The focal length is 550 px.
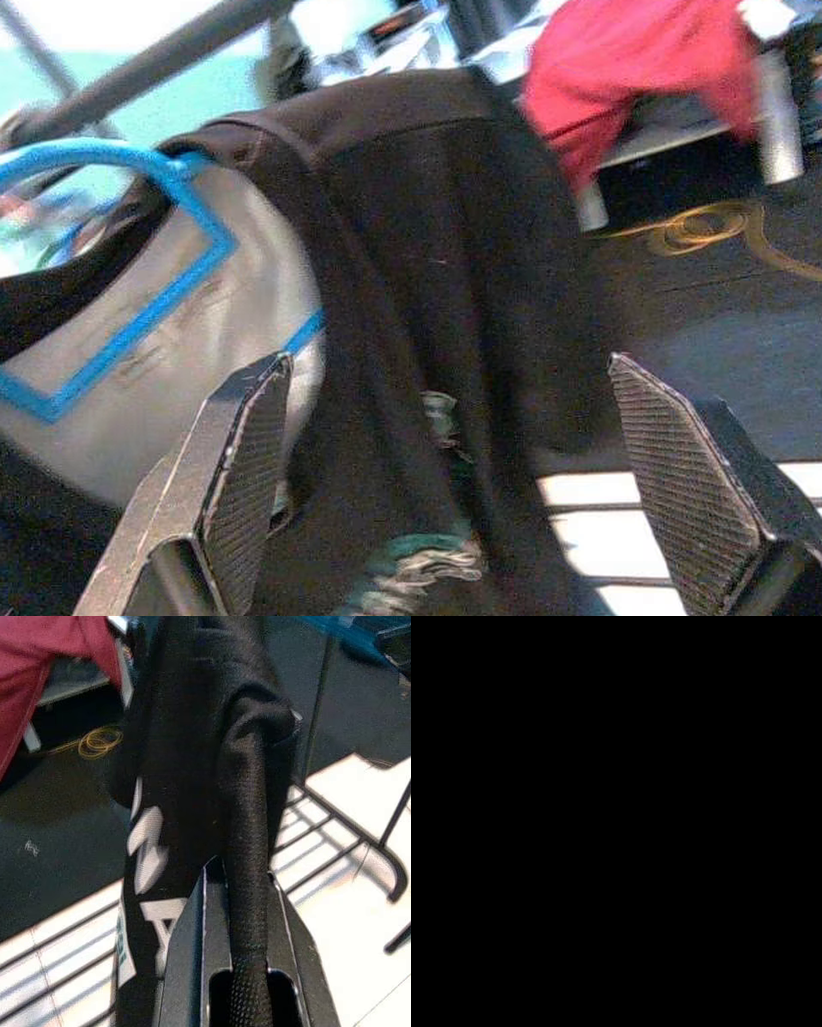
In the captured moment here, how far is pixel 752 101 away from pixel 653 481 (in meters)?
1.097

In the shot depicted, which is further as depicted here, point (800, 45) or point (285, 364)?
point (800, 45)

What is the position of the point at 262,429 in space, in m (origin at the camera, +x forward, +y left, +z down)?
(0.090, 0.024, 0.020)

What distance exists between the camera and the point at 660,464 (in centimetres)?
9.2

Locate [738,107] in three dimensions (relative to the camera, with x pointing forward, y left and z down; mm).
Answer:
(953, -575, -354)

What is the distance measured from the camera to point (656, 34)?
0.991 m

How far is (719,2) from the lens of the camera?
3.103 ft

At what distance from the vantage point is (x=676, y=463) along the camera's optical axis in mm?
87

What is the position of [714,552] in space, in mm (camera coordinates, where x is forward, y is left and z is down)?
(77, -42, 34)

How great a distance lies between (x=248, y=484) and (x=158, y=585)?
1.8cm

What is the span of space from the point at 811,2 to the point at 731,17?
0.114 metres

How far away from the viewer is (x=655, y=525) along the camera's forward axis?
94mm

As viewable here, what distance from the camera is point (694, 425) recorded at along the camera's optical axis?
8.4cm

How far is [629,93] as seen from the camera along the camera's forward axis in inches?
38.67

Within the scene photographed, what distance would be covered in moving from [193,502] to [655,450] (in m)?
0.073

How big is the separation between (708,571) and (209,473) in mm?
72

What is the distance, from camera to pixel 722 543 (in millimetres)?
75

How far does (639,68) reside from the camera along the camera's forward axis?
983 mm
